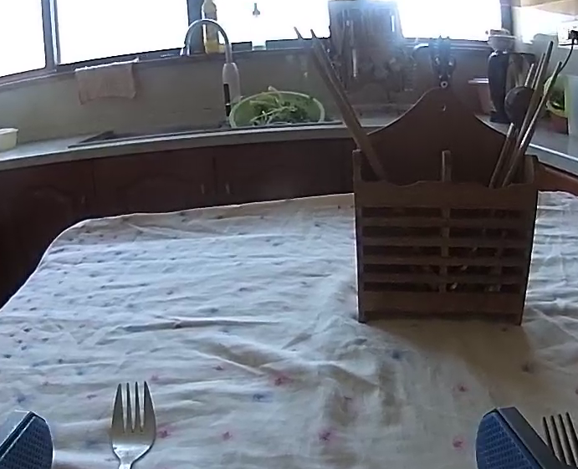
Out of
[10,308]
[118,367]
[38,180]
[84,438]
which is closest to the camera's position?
[84,438]

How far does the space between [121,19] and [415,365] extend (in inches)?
80.83

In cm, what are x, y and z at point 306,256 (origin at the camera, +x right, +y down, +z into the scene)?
(1.9, 2.4, 56.7)

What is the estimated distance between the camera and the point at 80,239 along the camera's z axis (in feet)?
2.180

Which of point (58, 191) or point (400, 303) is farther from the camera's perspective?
point (58, 191)

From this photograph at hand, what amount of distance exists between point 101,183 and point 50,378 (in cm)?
114.2

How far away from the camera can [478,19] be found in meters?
2.003

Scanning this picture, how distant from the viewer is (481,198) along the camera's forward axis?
1.228ft

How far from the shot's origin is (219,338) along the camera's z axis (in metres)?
0.394

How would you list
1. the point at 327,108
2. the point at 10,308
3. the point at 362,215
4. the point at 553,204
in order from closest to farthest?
the point at 362,215 < the point at 10,308 < the point at 553,204 < the point at 327,108

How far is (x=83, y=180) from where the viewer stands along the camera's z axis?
1.388 metres

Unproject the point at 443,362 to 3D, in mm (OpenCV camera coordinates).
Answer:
(111, 90, 349)

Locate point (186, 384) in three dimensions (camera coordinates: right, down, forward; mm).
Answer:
(-69, 102, 335)

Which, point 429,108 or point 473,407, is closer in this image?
point 473,407

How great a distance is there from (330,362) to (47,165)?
127.3 cm

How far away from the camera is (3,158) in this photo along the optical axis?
4.605 feet

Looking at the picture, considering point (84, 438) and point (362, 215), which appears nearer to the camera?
point (84, 438)

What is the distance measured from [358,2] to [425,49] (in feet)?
0.960

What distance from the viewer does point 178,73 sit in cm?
183.2

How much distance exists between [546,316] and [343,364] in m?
0.190

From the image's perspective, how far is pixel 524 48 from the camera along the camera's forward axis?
6.406 ft

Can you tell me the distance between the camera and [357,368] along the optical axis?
1.143 feet

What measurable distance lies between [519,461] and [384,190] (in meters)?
0.310
